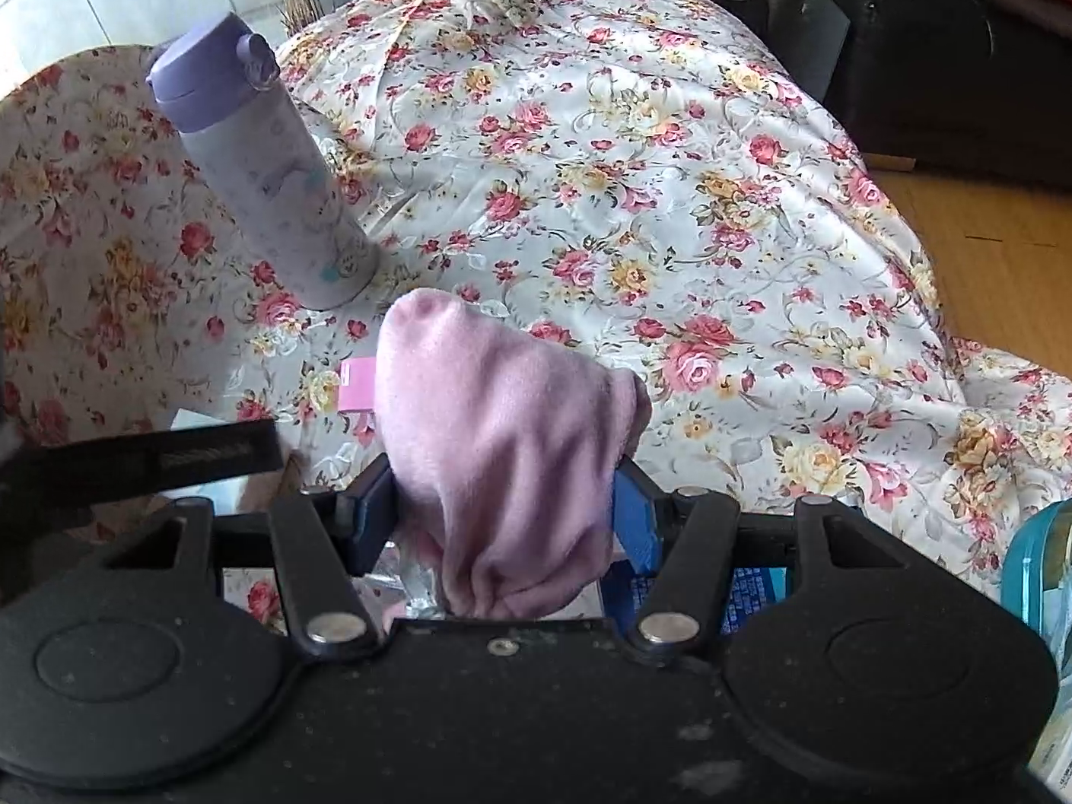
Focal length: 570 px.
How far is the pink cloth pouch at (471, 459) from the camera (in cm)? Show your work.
Real size ≈ 5.3 cm
Opposite edges: (380, 434), (610, 498)
Size in pixels = √((610 − 380)² + (498 − 434)²) = 239 px
Distance = focal length × real size ÷ size in pixels = 570 × 5.3 ÷ 239 = 12.6 cm
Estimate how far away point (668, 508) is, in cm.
9.4
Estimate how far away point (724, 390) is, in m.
0.249
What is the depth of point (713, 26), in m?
0.476
